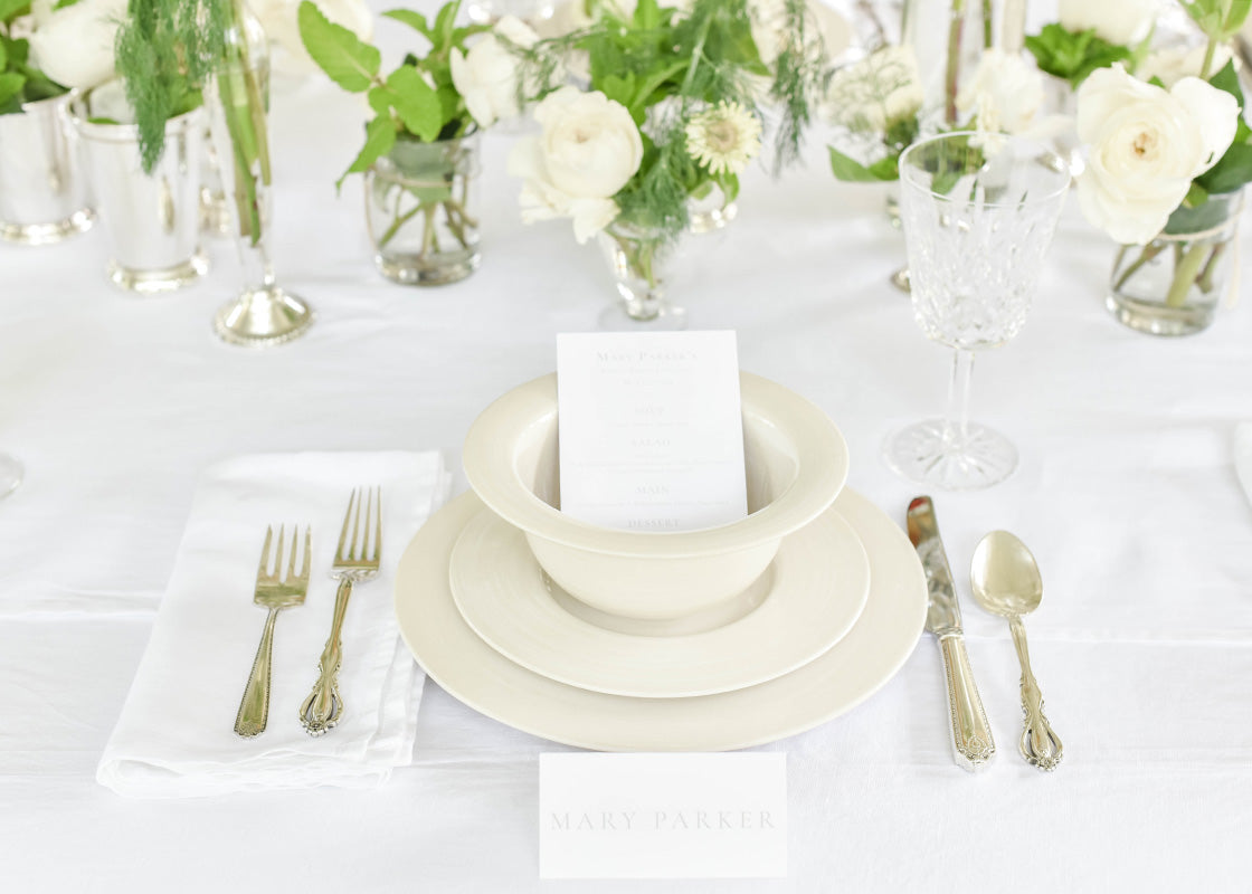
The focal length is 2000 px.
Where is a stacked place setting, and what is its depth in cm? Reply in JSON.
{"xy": [661, 592], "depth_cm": 95.2}
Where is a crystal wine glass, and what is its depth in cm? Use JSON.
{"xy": [970, 282], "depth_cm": 114.4}
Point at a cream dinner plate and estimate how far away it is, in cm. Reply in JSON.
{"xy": [663, 714], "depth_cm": 94.8}
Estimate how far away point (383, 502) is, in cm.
113.6
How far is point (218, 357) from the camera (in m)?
1.34
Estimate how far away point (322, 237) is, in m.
1.50
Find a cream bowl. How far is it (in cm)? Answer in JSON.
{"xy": [658, 558], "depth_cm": 91.1}
